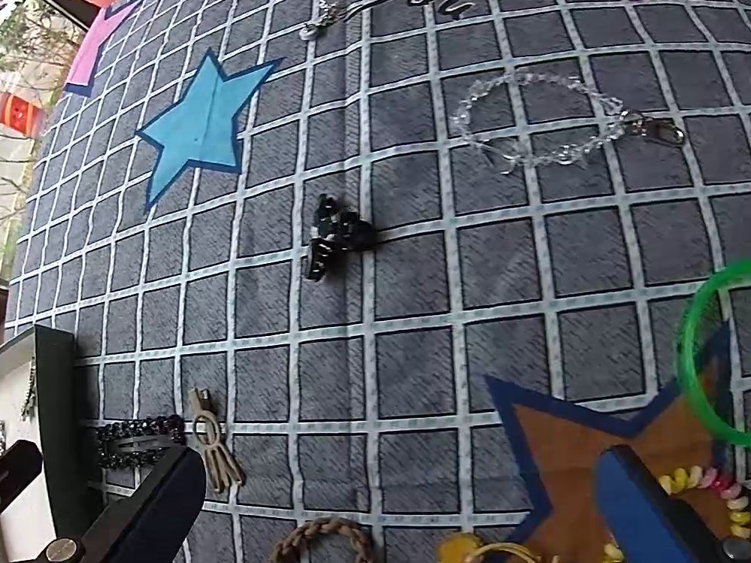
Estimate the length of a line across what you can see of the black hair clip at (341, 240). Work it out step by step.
Real size ≈ 2.7 cm
Opposite edges: (315, 236), (372, 246)
Size in pixels = √((372 - 315)² + (246 - 236)²) = 58 px
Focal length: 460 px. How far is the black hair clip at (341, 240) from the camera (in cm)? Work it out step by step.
Depth = focal length · real size / size in pixels = 460 · 2.7 / 58 = 21.4 cm
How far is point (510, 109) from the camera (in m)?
0.21
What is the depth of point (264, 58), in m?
0.27
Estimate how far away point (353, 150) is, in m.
0.23
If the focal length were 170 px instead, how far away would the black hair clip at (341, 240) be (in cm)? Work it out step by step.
Depth = focal length · real size / size in pixels = 170 · 2.7 / 58 = 7.9 cm
